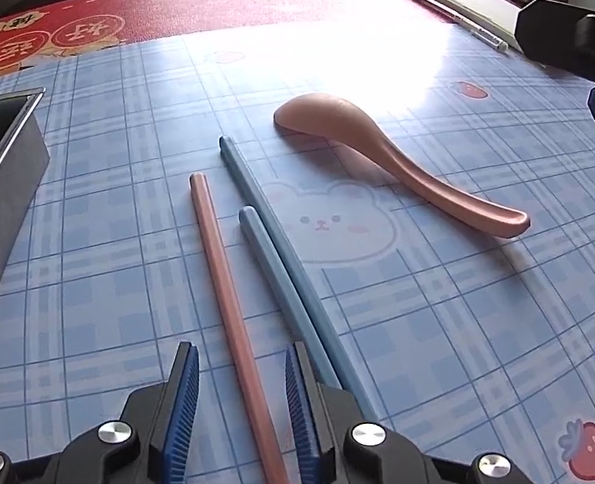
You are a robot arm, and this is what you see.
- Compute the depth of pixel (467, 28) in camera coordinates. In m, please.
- 0.381 m
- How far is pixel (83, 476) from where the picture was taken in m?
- 0.059 m
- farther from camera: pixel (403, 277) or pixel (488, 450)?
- Pixel (403, 277)
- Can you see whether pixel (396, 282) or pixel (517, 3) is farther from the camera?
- Pixel (517, 3)
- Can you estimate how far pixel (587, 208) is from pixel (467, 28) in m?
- 0.264 m
